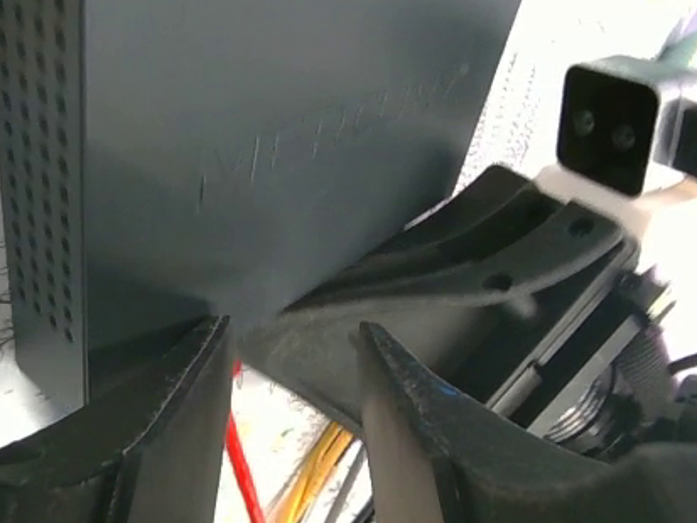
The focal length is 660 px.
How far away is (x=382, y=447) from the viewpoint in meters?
0.105

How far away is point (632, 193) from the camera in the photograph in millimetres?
228

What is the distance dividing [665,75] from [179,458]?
20.1 cm

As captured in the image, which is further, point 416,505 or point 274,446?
point 274,446

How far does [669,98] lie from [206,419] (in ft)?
0.579

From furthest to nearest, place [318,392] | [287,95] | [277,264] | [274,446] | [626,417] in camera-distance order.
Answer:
[274,446]
[626,417]
[318,392]
[277,264]
[287,95]

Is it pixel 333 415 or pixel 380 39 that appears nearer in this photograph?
pixel 380 39

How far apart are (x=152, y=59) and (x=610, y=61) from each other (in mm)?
185

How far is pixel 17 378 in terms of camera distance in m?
0.140

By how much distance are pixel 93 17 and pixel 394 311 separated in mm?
125

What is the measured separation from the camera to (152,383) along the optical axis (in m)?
0.099

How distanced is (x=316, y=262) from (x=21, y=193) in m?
0.087

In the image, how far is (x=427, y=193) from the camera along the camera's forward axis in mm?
226

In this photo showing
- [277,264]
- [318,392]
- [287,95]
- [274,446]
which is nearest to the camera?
[287,95]

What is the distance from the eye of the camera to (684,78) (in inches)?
8.51

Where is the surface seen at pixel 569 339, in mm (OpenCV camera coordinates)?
(69, 24, 212)

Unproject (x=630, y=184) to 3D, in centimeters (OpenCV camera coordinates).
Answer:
(9.4, -2.6, 22.9)

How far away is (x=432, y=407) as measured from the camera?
9.3cm

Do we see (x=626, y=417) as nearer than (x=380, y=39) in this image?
No

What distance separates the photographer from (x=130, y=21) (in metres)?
0.091

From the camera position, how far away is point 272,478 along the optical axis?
12.39 inches

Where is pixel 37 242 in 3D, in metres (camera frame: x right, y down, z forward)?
(-0.054, -0.003, 0.112)

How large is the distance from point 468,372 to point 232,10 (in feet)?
0.455
